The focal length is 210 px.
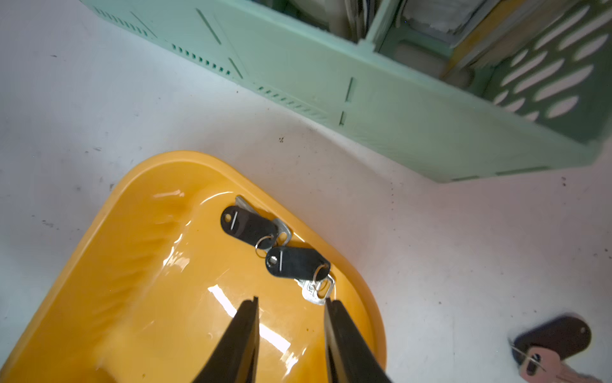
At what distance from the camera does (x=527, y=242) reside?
15.0cm

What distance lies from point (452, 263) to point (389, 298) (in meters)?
0.051

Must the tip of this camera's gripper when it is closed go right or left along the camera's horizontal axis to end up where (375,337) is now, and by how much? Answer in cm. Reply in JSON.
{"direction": "right", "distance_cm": 3.7}

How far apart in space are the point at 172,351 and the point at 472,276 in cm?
24.1

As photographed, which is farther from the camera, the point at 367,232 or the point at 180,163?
the point at 367,232

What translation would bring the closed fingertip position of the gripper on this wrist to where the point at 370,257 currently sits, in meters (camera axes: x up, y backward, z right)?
(0.004, -0.068, 0.057)

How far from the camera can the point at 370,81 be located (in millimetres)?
89

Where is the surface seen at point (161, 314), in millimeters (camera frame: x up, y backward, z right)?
(-97, -181, -114)

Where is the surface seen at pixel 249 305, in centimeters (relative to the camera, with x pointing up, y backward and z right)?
(-4.3, -8.7, -1.9)

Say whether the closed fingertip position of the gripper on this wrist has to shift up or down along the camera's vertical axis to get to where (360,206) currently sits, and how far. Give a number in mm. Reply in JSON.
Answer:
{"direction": "up", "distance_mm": 40}

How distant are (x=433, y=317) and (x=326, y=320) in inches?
4.38

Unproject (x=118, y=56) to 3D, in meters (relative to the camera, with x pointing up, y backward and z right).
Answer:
(0.115, -0.195, -0.162)

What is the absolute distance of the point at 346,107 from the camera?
0.120 m

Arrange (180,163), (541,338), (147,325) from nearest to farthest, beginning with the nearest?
(180,163)
(541,338)
(147,325)

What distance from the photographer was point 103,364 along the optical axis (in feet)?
0.608

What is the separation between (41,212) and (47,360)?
12.2cm

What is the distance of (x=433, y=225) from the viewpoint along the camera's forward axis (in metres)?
0.158

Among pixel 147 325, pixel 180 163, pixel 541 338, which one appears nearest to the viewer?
pixel 180 163

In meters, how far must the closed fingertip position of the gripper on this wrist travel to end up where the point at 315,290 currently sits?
0.071

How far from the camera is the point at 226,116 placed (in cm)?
18.0

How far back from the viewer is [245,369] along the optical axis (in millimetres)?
72

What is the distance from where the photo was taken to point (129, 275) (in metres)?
0.167

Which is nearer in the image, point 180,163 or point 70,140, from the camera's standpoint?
point 180,163

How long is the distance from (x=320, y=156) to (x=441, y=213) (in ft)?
0.323

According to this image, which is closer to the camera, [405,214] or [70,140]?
[405,214]

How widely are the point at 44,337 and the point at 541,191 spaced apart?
349 mm

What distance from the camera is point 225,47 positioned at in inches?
5.08
